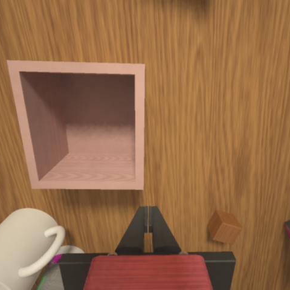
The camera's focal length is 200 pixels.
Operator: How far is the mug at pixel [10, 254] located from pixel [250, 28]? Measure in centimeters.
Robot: 36.0
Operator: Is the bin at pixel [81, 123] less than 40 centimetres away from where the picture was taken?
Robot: Yep.
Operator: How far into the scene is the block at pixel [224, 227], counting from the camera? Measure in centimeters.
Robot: 25.9
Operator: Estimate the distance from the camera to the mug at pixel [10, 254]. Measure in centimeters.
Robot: 22.2
